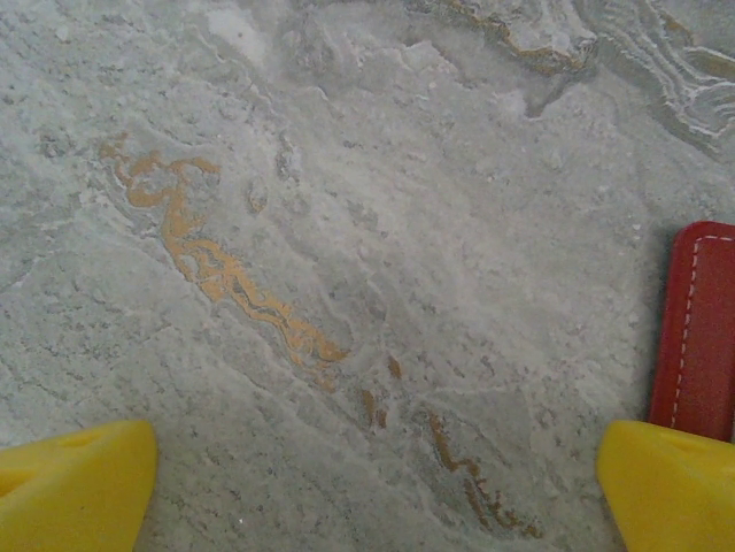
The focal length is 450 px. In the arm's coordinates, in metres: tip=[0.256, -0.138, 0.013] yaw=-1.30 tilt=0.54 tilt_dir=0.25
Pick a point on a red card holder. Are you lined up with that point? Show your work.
Red card holder: at (693, 401)
Spot straight below the gripper: (379, 444)
Offset right in the image ≈ 0.062 m
Offset up in the image ≈ 0.009 m
Image right, in the arm's axes = (cos(yaw), sin(yaw)) = (cos(-1.30), sin(-1.30)) = (0.267, -0.964)
Image up, in the arm's axes = (-sin(yaw), cos(yaw)) = (0.964, 0.267)
Move = offset right × image right + offset up × image up = 0.062 × (0.267, -0.964) + 0.009 × (0.964, 0.267) = (0.025, -0.057) m
New position = tip + move = (0.256, -0.138) + (0.025, -0.057) = (0.281, -0.195) m
Length of the move = √(0.025² + (-0.057)²) = 0.062 m
Lined up (within 0.02 m)? 0.062 ≥ 0.02, so no
